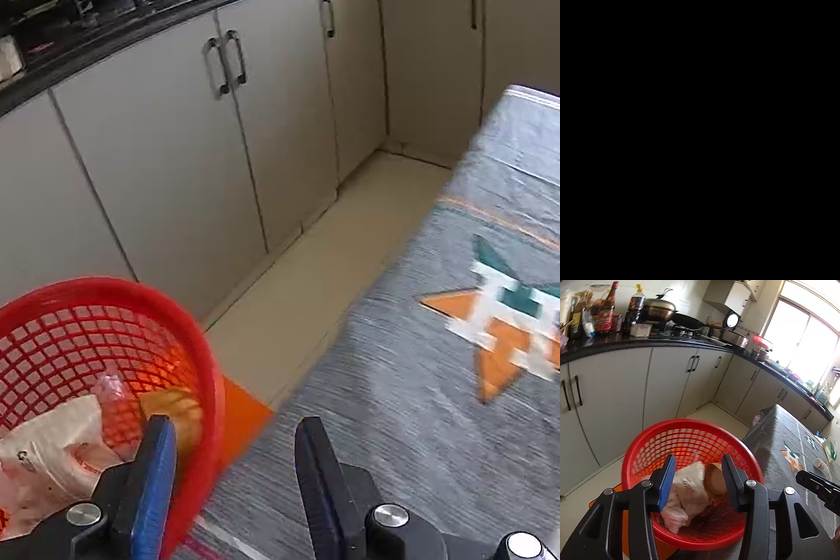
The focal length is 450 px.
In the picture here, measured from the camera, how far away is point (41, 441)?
0.221 meters

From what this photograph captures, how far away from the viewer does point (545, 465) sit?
16.0 cm

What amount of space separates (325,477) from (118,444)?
0.681 feet

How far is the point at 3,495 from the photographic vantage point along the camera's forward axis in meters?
0.219

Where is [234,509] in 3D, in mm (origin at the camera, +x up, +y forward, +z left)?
(-91, 161, 17)

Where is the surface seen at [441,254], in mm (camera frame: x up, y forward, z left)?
(16, 251, -94)

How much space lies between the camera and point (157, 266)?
93.8cm

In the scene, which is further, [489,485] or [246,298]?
[246,298]

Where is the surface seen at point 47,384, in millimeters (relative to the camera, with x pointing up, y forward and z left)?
(-74, 289, 167)

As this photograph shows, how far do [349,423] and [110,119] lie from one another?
2.313 feet

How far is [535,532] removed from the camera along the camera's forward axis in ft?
0.461

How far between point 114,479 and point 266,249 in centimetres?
119.0

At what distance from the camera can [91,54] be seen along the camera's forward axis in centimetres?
62.8

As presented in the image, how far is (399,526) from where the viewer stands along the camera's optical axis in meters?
0.069

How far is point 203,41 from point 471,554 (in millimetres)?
932

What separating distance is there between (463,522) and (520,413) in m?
0.058

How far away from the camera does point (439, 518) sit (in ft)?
0.494

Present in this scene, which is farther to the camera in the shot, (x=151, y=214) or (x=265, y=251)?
(x=265, y=251)

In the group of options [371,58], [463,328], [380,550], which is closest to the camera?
[380,550]

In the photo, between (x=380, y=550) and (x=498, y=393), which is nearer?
(x=380, y=550)

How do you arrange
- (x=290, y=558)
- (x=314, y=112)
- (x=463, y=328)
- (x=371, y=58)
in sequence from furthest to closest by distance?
1. (x=371, y=58)
2. (x=314, y=112)
3. (x=463, y=328)
4. (x=290, y=558)

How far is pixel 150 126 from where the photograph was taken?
0.790 meters

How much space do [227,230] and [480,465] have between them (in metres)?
0.973
